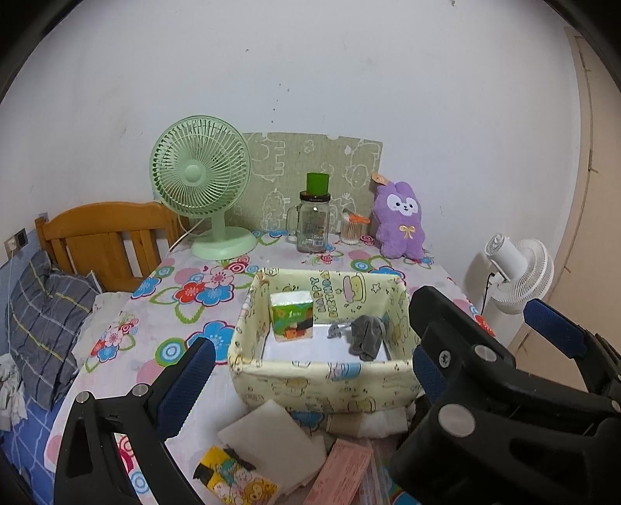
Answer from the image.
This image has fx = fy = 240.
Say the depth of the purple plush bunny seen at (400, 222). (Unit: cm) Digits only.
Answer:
56.2
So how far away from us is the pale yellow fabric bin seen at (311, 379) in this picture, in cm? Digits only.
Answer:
18.7
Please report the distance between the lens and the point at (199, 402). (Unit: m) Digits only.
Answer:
0.231
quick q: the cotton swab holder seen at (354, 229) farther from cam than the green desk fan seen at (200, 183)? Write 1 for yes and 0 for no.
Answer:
1
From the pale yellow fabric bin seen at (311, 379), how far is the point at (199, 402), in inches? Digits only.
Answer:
6.1
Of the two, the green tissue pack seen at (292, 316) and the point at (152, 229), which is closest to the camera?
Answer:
green tissue pack seen at (292, 316)
